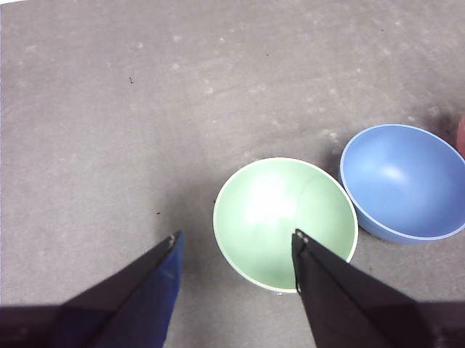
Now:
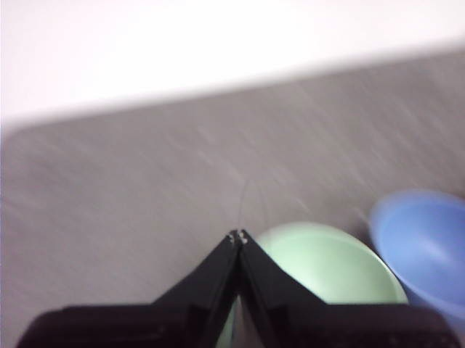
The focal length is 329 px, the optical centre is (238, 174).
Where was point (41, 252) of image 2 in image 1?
[11, 174]
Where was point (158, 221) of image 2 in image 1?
[130, 140]
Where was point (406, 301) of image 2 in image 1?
[363, 228]
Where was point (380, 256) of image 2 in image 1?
[345, 187]
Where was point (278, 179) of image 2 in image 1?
[253, 93]
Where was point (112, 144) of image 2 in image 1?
[67, 44]
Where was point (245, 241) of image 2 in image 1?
on the gripper
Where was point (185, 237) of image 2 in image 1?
[159, 158]
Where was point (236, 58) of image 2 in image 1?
out of view
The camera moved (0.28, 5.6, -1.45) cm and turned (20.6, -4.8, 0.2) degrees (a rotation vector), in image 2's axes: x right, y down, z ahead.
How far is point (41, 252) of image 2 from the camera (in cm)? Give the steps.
In image 1: (11, 174)
Lens distortion: small
With the camera's turn undone = (11, 174) rotated by (-20.6, 4.8, -0.2) degrees = (37, 295)
Disparity in y = 295 - 252 = 43 px
Pixels from centre = 295 - 174 = 121 px
Depth = (focal length * move down - pixels from centre * move ahead) / disparity = (329 * 5.6 - 121 * (-1.45)) / 43 = (1842.4 - (-175.45)) / 43 = 2017.85 / 43 = 46.9 cm
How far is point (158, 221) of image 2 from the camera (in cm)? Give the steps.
In image 1: (130, 140)
Lens distortion: small
With the camera's turn undone = (130, 140) rotated by (-20.6, 4.8, -0.2) degrees = (158, 260)
Disparity in y = 260 - 221 = 39 px
Pixels from centre = 260 - 174 = 86 px
Depth = (focal length * move down - pixels from centre * move ahead) / disparity = (329 * 5.6 - 86 * (-1.45)) / 39 = (1842.4 - (-124.7)) / 39 = 1967.1 / 39 = 50.4 cm
